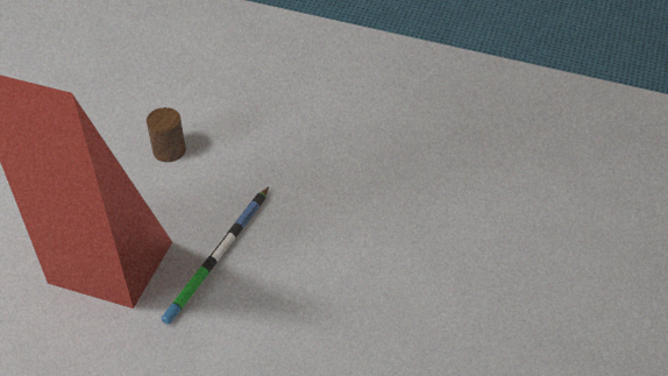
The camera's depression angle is 49°.
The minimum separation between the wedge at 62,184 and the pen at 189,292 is 2.3 cm.
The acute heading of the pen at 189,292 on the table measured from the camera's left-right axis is 62°.
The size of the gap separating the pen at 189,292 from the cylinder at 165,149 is 7.6 cm.
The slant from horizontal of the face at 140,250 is 90°.
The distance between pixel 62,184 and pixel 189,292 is 13.0 cm.
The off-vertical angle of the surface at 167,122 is 89°.
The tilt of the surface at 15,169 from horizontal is 90°.
